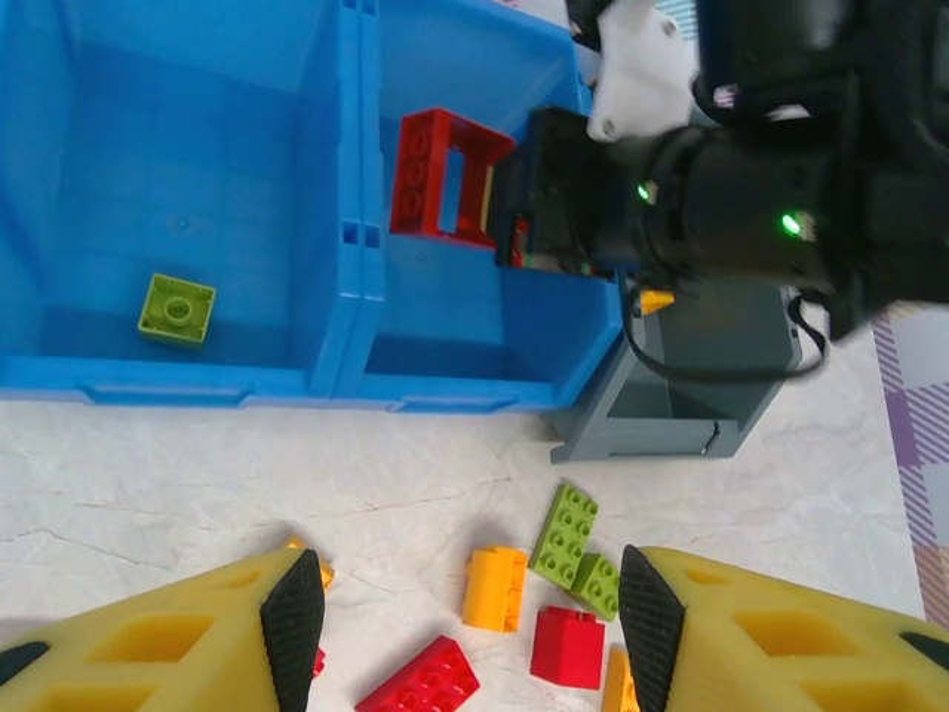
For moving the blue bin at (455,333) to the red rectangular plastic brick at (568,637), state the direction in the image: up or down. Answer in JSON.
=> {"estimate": "down"}
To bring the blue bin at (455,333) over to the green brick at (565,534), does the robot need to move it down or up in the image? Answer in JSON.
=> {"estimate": "down"}
